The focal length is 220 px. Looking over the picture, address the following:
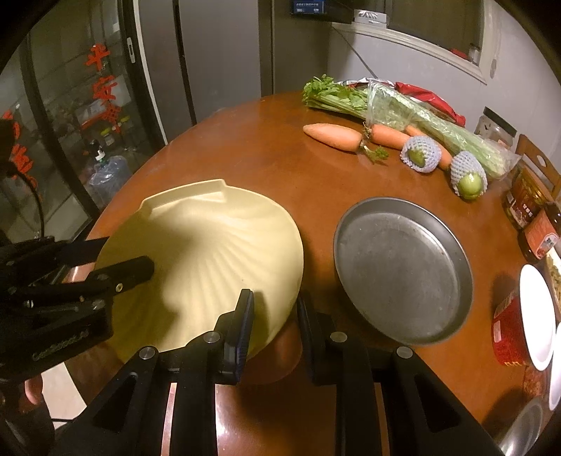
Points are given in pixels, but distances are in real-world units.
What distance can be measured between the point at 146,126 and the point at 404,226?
1.774 meters

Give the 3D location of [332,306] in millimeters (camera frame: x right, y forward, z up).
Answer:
(40, 147, -48)

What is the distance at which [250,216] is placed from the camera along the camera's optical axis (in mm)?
159

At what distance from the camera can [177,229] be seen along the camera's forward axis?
0.159m

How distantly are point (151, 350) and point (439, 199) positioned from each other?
0.315 m

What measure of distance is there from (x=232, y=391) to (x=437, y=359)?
0.503ft

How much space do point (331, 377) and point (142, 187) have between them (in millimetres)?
273

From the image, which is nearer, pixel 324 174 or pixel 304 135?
pixel 324 174

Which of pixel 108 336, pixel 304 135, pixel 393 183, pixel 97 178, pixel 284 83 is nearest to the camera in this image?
pixel 108 336

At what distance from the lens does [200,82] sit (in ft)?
2.556

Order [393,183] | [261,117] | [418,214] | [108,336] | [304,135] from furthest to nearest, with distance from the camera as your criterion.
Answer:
1. [261,117]
2. [304,135]
3. [393,183]
4. [418,214]
5. [108,336]

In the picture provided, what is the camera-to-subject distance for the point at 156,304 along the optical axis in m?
0.129

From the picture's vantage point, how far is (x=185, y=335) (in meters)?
0.117

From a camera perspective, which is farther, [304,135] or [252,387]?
[304,135]

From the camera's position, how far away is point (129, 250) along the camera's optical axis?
13.9 centimetres

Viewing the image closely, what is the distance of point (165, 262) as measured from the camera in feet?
0.484

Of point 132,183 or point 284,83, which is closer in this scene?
point 132,183

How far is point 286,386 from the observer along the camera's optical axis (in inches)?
4.48

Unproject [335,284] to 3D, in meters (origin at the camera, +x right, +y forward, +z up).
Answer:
(0.044, 0.157, -0.034)

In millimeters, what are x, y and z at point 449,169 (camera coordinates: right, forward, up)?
(267, 242, 109)

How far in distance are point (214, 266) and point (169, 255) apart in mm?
39

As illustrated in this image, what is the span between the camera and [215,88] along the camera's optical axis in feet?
2.520

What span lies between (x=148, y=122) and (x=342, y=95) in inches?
60.89
